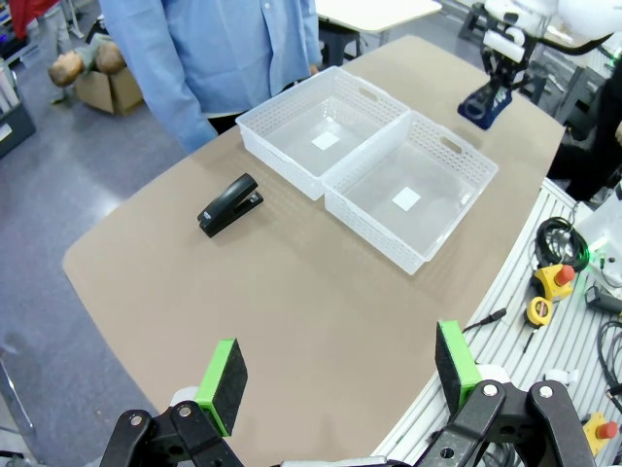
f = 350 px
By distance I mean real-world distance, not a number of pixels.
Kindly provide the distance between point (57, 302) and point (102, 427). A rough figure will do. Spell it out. Twenty-six inches
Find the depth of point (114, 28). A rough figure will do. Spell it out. Nineteen inches
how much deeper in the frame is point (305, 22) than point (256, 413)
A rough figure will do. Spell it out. Twelve inches
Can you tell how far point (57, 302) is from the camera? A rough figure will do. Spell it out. Fifty-five inches
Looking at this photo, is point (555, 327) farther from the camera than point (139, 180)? Nope
